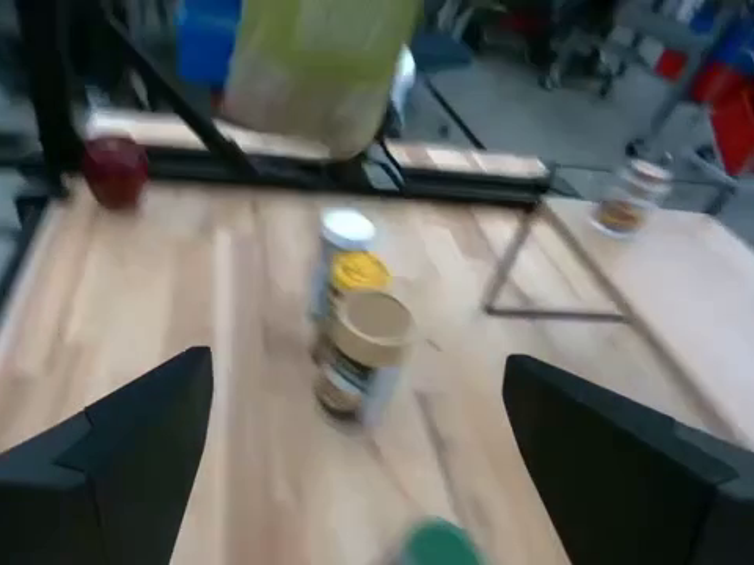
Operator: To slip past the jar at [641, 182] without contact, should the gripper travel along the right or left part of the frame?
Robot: left
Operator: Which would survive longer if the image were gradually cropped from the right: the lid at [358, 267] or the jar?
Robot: the lid
